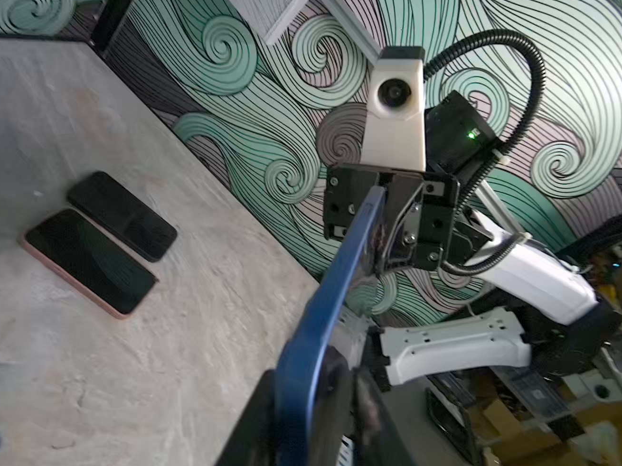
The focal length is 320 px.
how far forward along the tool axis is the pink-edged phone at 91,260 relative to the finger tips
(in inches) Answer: Approx. 10.5 inches
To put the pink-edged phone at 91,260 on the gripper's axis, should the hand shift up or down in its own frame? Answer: Down
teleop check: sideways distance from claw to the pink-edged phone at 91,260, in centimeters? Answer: Left: 27.2 centimeters
